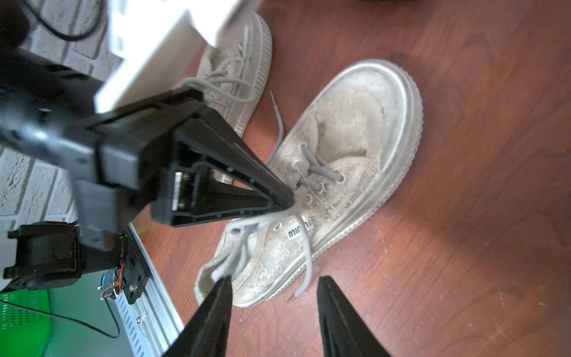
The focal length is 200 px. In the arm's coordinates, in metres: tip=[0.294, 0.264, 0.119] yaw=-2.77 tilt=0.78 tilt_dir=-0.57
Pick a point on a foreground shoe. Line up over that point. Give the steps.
Foreground shoe: at (343, 158)
Going straight down, the gripper lands at: (335, 248)
Offset right in the image ≈ 0.019 m
Offset up in the image ≈ 0.072 m
Image right, in the arm's axes = (cos(yaw), sin(yaw)) = (cos(-2.77), sin(-2.77)) = (-0.932, -0.363)
Image up, in the arm's axes = (-sin(yaw), cos(yaw)) = (0.363, -0.932)
Move = offset right · image right + offset up · image up = 0.019 · (-0.932, -0.363) + 0.072 · (0.363, -0.932) = (0.008, -0.074) m
Target = tip + move = (0.294, 0.264) + (0.008, -0.074) = (0.302, 0.190) m
Length of the move = √(0.008² + (-0.074)²) = 0.074 m
Lined up to begin with (within 0.02 m)? 0.074 ≥ 0.02, so no
